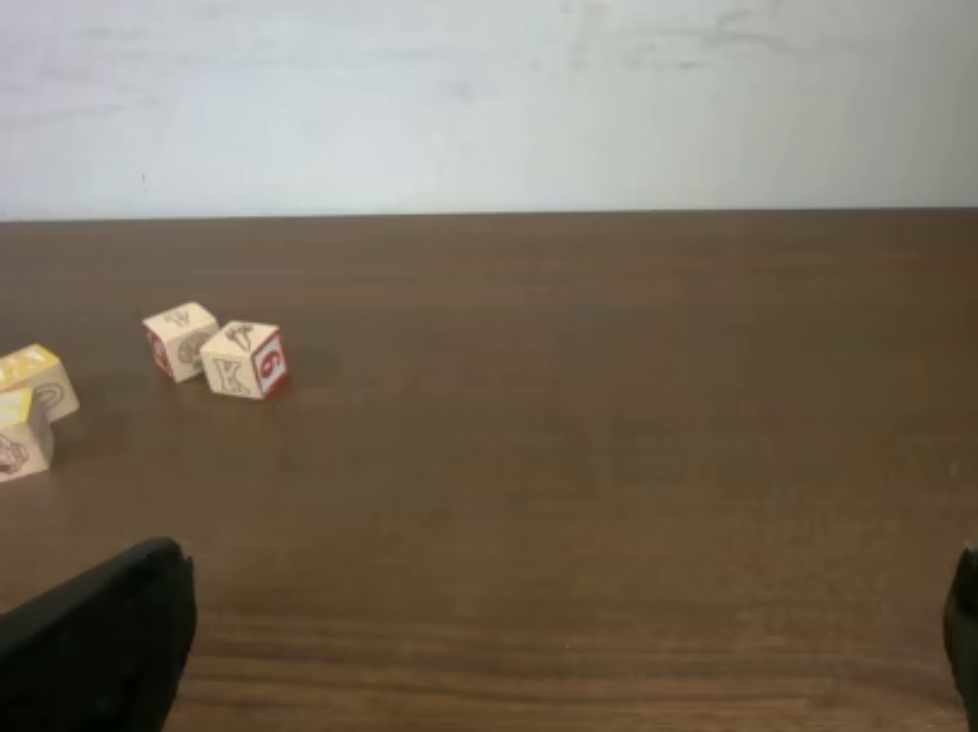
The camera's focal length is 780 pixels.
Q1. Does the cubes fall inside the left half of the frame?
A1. Yes.

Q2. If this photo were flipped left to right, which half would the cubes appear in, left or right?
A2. Right.

